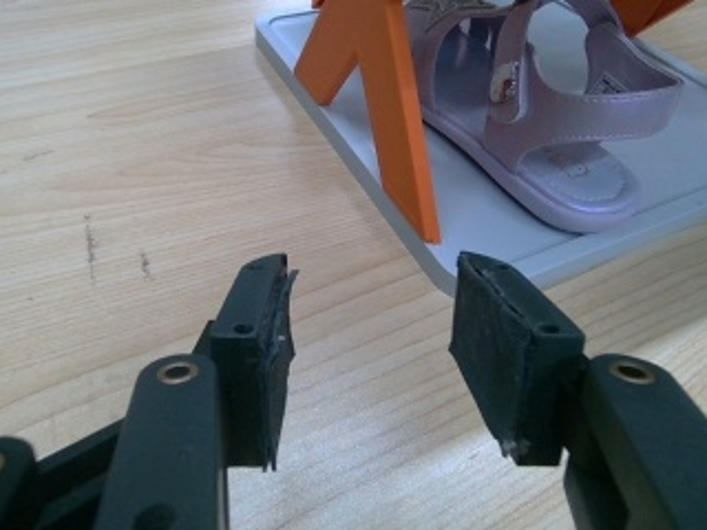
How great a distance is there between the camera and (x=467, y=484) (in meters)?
0.153

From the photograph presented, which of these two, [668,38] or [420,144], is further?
[668,38]

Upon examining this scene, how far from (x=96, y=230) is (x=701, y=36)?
442mm

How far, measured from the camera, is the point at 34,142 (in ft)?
0.777

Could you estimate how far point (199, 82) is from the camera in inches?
11.21

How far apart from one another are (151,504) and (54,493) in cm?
2.3

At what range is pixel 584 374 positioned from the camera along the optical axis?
0.073 meters

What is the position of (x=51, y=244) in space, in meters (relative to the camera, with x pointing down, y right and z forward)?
(-0.009, -0.129, 0.197)

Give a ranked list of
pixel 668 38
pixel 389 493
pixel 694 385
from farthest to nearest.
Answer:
pixel 668 38, pixel 694 385, pixel 389 493

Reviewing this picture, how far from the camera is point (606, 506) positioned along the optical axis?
0.215 ft

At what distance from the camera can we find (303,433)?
6.21 inches

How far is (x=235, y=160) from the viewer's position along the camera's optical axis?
24.1cm

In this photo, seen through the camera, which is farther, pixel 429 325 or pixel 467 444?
pixel 429 325

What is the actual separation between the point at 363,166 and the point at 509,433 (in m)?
0.170

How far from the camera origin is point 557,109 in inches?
7.31

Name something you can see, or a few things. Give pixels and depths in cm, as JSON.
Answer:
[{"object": "matching sandal", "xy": [537, 122], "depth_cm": 19.3}]

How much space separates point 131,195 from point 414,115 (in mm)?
134

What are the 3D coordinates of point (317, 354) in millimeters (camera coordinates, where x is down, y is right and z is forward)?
(33, -14, 177)
